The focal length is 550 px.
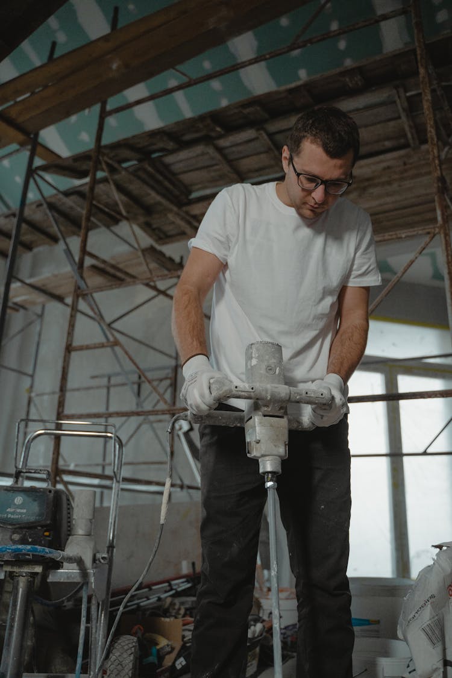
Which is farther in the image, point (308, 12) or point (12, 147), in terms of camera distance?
point (12, 147)

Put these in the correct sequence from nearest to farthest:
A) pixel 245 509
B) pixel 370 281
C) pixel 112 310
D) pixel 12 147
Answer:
1. pixel 245 509
2. pixel 370 281
3. pixel 12 147
4. pixel 112 310

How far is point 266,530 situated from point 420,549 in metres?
3.40

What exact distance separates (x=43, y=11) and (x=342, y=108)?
90.5 inches

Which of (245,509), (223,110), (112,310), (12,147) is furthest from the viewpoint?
(112,310)

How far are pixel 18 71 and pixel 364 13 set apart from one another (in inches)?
130

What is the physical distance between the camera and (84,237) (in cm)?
454

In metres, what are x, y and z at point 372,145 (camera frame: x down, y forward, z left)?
(-1.56, 4.46, -1.18)

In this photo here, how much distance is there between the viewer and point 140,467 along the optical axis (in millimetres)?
7609

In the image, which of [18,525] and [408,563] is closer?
[18,525]

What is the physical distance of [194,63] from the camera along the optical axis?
491 centimetres

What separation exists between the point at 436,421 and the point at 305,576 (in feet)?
20.2

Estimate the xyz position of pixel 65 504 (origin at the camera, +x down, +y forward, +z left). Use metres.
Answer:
(0.63, 2.11, 0.61)

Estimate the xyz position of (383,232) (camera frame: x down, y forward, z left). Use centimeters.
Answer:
(-111, 572, -163)

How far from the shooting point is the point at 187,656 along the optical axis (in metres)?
2.48

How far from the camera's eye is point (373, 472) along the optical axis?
6961 millimetres

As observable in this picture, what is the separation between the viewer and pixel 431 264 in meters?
6.79

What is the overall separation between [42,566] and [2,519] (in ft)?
1.34

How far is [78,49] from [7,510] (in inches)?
118

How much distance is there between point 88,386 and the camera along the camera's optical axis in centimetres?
853

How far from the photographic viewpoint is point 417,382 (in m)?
7.43

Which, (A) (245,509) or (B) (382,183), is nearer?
(A) (245,509)

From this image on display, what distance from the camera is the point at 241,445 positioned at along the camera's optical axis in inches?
57.9
